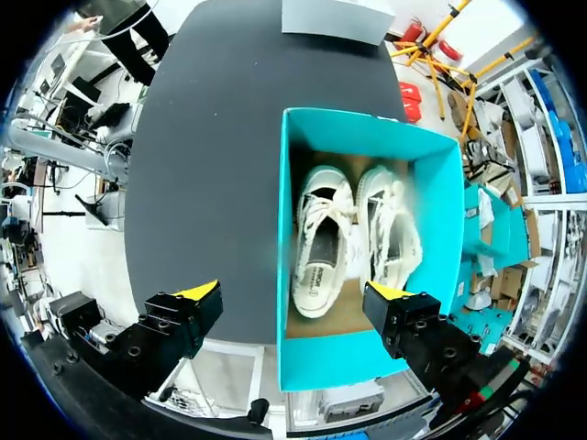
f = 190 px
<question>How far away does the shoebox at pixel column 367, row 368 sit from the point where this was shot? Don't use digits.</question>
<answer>twenty-five centimetres</answer>
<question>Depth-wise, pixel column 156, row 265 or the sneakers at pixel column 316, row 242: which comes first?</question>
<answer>the sneakers at pixel column 316, row 242</answer>
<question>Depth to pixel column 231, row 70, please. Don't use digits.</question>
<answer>thirty-five centimetres</answer>
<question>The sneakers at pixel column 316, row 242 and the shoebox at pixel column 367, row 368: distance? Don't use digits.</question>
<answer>twenty-five centimetres</answer>
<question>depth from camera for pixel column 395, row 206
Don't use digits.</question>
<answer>twenty-nine centimetres</answer>
